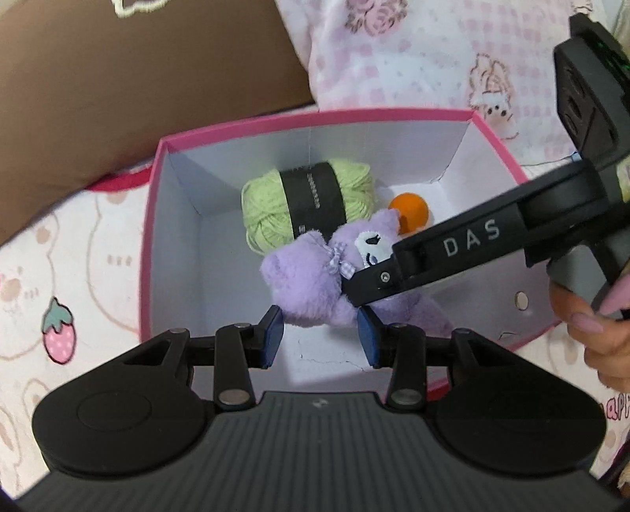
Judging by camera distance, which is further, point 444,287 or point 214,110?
point 214,110

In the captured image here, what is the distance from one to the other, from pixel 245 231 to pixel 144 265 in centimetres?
13.7

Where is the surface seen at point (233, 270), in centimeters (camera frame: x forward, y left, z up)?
(26.3, 7.8, -2.5)

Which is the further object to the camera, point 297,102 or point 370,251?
point 297,102

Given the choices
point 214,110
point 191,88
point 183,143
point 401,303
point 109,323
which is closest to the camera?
point 401,303

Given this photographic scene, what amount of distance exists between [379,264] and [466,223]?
2.15 inches

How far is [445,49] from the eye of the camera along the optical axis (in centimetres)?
24.1

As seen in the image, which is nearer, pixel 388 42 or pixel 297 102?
pixel 388 42

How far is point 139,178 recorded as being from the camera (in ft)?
1.019

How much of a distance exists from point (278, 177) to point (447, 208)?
0.636 feet

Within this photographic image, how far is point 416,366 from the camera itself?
0.073 metres

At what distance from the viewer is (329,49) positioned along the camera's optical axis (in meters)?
0.246

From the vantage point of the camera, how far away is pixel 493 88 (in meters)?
0.269

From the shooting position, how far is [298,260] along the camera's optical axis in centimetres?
16.2

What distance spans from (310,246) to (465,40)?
0.941ft

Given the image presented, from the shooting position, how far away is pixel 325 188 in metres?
0.223

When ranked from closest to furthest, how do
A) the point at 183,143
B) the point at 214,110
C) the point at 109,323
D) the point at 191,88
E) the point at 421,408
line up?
the point at 421,408 < the point at 183,143 < the point at 109,323 < the point at 191,88 < the point at 214,110

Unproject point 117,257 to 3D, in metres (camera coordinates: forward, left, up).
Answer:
(0.265, 0.217, -0.015)

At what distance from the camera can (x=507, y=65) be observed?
265 mm

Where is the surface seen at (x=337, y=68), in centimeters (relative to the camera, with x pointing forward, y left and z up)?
(25.6, -1.9, 17.4)

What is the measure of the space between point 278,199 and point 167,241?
0.088 meters

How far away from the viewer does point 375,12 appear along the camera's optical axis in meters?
0.219

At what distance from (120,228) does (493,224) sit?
345 millimetres
